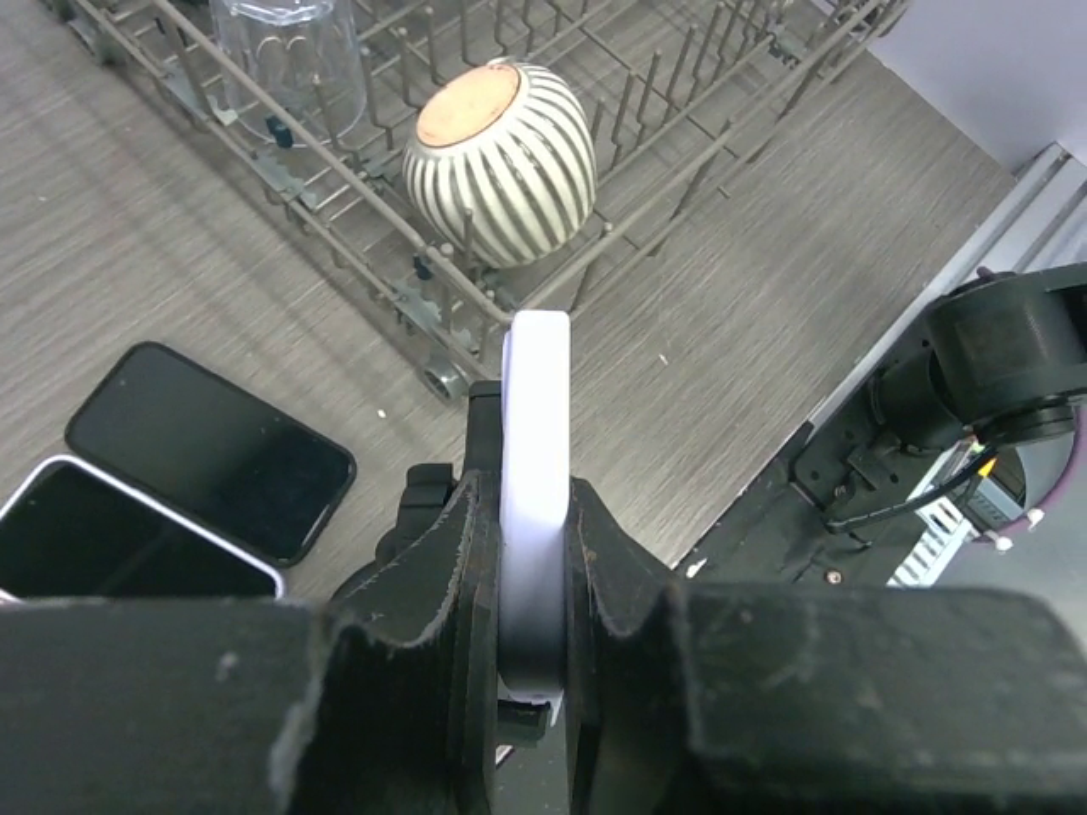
If the phone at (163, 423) and the striped mug exchange spots in this image, where does the phone sit relative to the striped mug, right or left?
Answer: Right
If rows were numbered upward starting from the bottom edge, which of the phone or the striped mug would be in a lower-numbered row?
Answer: The phone
Between saying the phone is on the photo's right and saying it is on the photo's left, which is accurate, the second or the first?
Answer: The second
